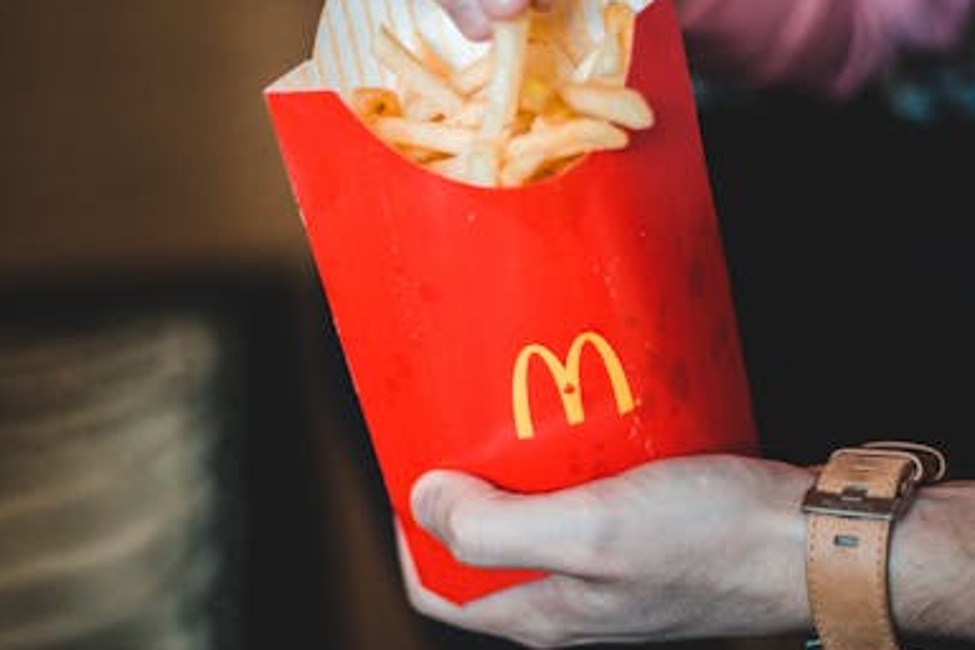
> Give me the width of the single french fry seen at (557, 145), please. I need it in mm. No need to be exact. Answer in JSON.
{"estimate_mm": 8}
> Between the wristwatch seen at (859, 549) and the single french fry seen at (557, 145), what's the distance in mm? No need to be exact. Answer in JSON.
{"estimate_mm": 144}
